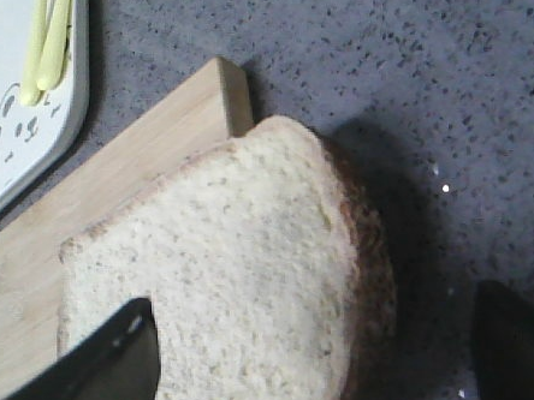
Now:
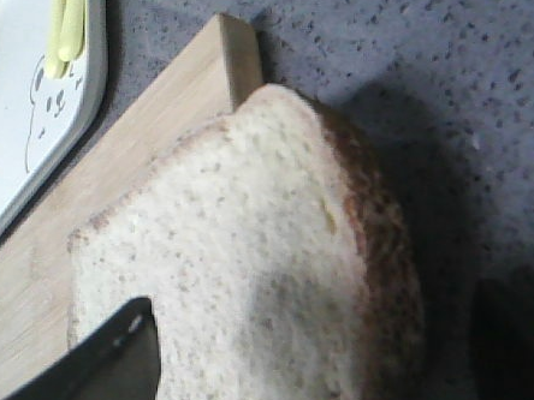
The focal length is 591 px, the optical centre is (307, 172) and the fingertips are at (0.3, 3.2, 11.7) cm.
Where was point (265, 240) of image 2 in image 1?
[268, 238]
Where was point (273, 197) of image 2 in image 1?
[277, 204]
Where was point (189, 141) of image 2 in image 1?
[197, 159]
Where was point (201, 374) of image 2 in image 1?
[204, 350]
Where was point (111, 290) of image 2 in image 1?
[108, 289]
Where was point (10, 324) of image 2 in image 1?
out of view
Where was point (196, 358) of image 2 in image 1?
[199, 338]
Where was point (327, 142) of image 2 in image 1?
[327, 160]
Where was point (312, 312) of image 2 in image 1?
[310, 291]
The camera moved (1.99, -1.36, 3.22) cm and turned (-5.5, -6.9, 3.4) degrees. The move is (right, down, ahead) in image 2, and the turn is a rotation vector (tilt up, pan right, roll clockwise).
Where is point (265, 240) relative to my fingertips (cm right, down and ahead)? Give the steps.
Same point in image 1: (268, 238)
Lens distortion: small
With the camera's turn undone = (268, 238) rotated by (5.5, 6.9, -3.4) degrees = (342, 181)
Parallax in x = 342 - 265 = 77 px
Pixels from centre = 342 - 307 = 35 px
Depth = (focal length * move right - pixels from centre * move ahead) / parallax = (591 * 1.99 - 35 * 3.22) / 77 = (1176.09 - 112.7) / 77 = 1063.39 / 77 = 13.8 cm
Right of the camera = (x - centre x) * depth / focal length = (265 - 307) * 13.8 / 591 = -1.0 cm
Down from the camera = (y - centre y) * depth / focal length = (240 - 172) * 13.8 / 591 = 1.6 cm
From the fingertips = (right, down, depth) - fingertips = (-1.0, 1.6, 13.8) - (0.3, 3.2, 11.7) = (-1.3, -1.6, 2.1) cm
If I closed now, would that point be between the fingertips? no
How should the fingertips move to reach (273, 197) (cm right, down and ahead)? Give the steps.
Same point in image 1: (277, 204)
Lens distortion: small
With the camera's turn undone = (277, 204) rotated by (5.5, 6.9, -3.4) degrees = (349, 147)
Parallax in x = 349 - 273 = 76 px
Pixels from centre = 349 - 307 = 42 px
Depth = (focal length * move right - pixels from centre * move ahead) / parallax = (591 * 1.99 - 42 * 3.22) / 76 = (1176.09 - 135.24) / 76 = 1040.85 / 76 = 13.7 cm
Right of the camera = (x - centre x) * depth / focal length = (273 - 307) * 13.7 / 591 = -0.8 cm
Down from the camera = (y - centre y) * depth / focal length = (197 - 172) * 13.7 / 591 = 0.6 cm
From the fingertips = (right, down, depth) - fingertips = (-0.8, 0.6, 13.7) - (0.3, 3.2, 11.7) = (-1.1, -2.6, 2.0) cm
If I closed now, would that point be between the fingertips? no
